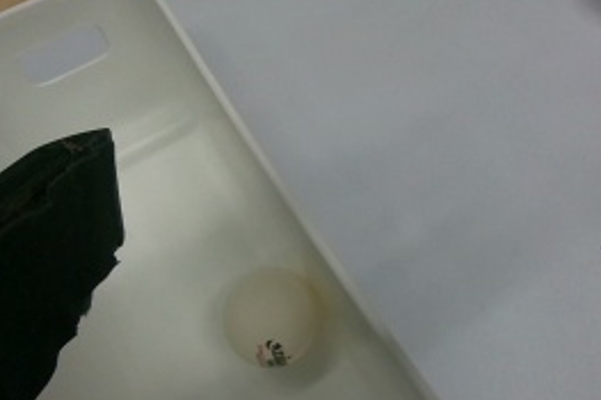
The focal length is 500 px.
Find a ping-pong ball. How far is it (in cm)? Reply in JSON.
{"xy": [275, 316], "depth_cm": 22.4}
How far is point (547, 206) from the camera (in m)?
0.25
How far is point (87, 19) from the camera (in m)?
0.23
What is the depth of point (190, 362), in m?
0.22
